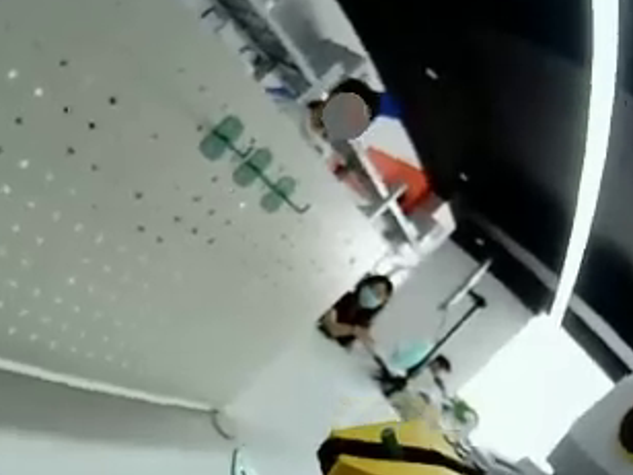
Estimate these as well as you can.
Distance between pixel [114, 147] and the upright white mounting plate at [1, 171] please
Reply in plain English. Between pixel [114, 147] and the upright white mounting plate at [1, 171], the distance is 9 cm.
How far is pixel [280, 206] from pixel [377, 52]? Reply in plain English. Pixel [280, 206] and pixel [377, 52] sit about 348 cm from each other.
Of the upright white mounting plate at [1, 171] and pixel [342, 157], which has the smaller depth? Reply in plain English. Between the upright white mounting plate at [1, 171] and pixel [342, 157], the one closer to the camera is the upright white mounting plate at [1, 171].
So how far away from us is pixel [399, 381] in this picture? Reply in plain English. Pixel [399, 381] has a depth from the camera of 225 cm.
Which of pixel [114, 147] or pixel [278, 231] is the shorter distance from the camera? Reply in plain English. Looking at pixel [114, 147] and pixel [278, 231], the camera sits closer to pixel [114, 147].
